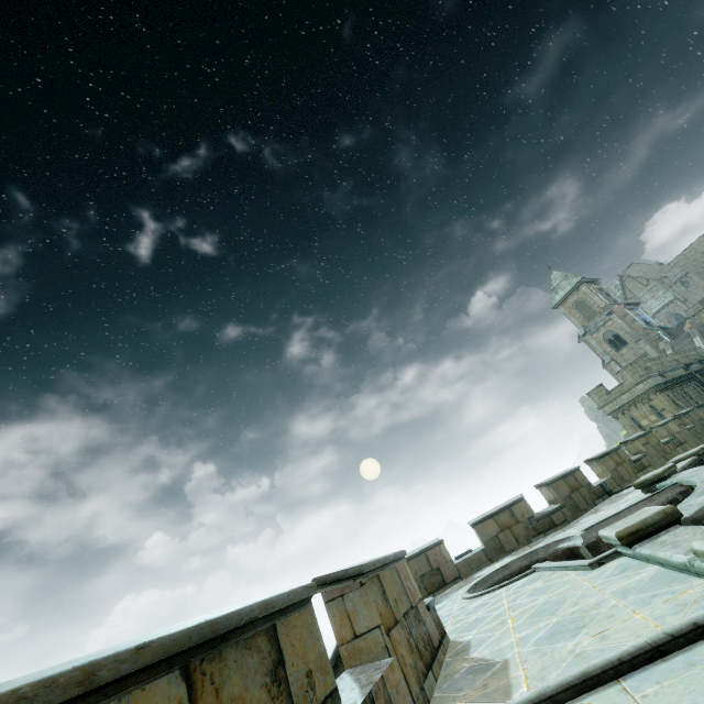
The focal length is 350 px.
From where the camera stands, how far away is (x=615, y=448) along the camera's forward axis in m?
16.4

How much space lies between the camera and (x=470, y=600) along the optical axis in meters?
8.38

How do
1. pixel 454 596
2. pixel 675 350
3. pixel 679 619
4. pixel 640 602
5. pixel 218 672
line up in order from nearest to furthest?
pixel 218 672, pixel 679 619, pixel 640 602, pixel 454 596, pixel 675 350

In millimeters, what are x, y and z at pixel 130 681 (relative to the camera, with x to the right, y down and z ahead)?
(-922, 1371, 1465)

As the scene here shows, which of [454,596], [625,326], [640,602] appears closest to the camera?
[640,602]

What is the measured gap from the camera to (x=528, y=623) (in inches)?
186

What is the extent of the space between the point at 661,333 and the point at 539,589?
51231 millimetres

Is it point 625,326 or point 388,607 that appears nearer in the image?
point 388,607

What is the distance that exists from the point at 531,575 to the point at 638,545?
329 cm

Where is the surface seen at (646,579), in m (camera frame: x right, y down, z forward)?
(3.44, 2.65, 4.11)

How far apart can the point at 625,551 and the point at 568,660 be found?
2.86 metres

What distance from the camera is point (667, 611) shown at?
3.16 m

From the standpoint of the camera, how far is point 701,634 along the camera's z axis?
2.53 metres

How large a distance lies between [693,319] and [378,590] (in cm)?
5190

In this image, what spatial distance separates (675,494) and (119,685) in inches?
459

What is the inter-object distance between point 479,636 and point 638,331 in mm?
52438

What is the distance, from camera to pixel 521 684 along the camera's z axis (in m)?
3.22

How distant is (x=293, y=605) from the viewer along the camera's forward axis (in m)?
2.66

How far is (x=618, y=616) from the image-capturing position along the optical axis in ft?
11.6

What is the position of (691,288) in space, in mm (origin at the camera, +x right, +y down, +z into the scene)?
(61278, -11421, 63562)

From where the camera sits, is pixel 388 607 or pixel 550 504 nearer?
pixel 388 607

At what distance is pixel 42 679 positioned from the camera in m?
1.20
